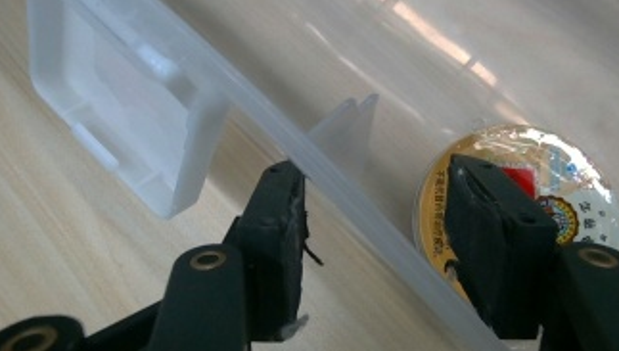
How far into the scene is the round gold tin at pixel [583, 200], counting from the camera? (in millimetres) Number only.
137
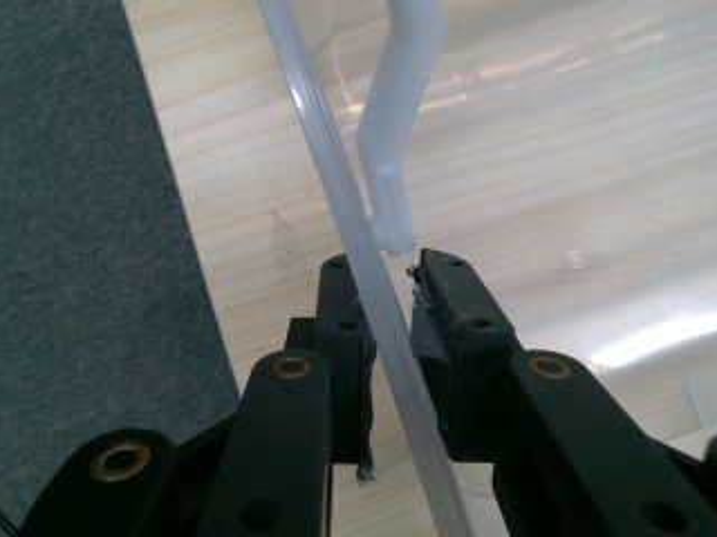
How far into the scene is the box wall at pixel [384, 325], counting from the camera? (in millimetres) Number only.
86
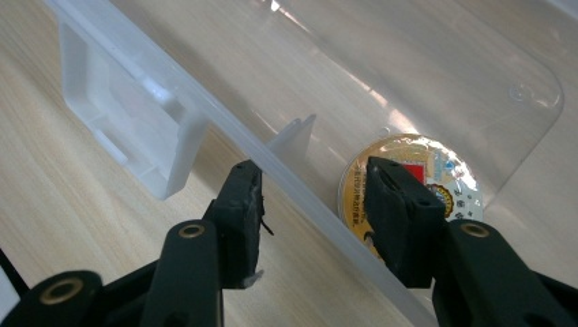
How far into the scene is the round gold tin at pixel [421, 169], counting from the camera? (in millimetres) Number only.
149
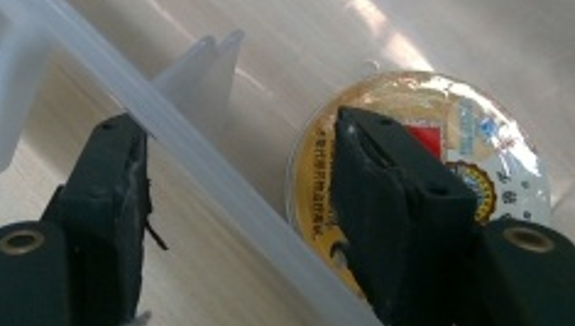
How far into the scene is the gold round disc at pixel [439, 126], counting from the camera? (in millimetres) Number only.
157
